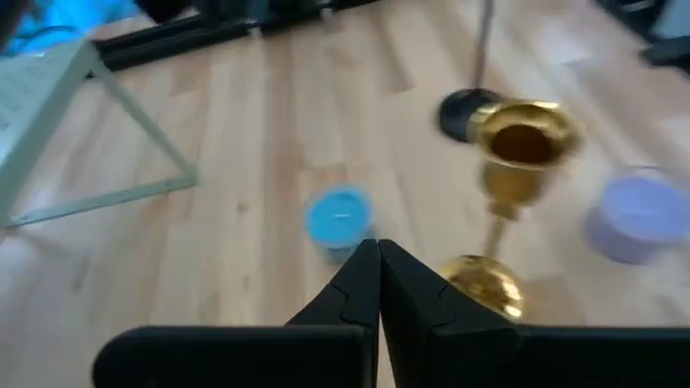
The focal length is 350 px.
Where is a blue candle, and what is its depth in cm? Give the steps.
Location: (339, 211)
Opposite edges: (315, 243), (366, 197)
Size in the image = sqrt((366 - 315)**2 + (243 - 197)**2) = 69 px
Real size ~ 5.0 cm
Distance = focal length * real size / size in the image = 350 * 5.0 / 69 = 25.4 cm
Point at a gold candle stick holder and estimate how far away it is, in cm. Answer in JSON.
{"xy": [521, 130], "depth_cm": 11.3}
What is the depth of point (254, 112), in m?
0.409
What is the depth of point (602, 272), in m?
0.229
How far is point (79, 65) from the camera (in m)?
0.235
